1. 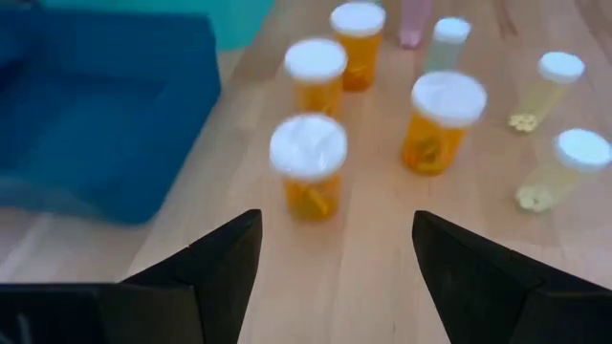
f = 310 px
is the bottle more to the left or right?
Right

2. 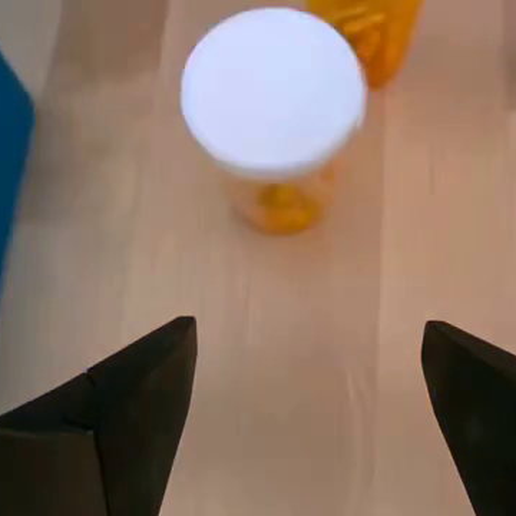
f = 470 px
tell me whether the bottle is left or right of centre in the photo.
Right

